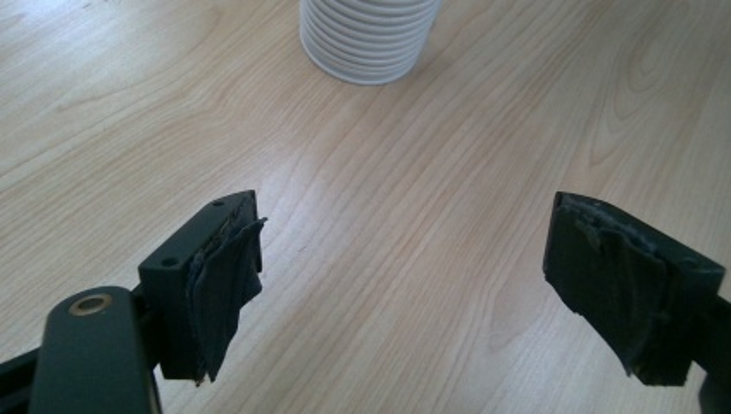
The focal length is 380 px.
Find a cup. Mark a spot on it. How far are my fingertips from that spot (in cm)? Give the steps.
Where the fingertips would meet: pixel (397, 232), depth ≈ 11.4 cm
Cup: pixel (361, 35), depth ≈ 17.8 cm
Ahead = object depth − fingertip depth = 17.8 − 11.4 = 6.4 cm
Right of the fingertips ≈ -1.2 cm
Down from the fingertips ≈ -9.0 cm
Total distance = √(ahead² + right² + down²) = √(6.4² + (-1.2)² + (-9.0)²) = 11.1 cm
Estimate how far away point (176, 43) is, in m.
0.20
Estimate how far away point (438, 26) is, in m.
0.24
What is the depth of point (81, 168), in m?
0.17
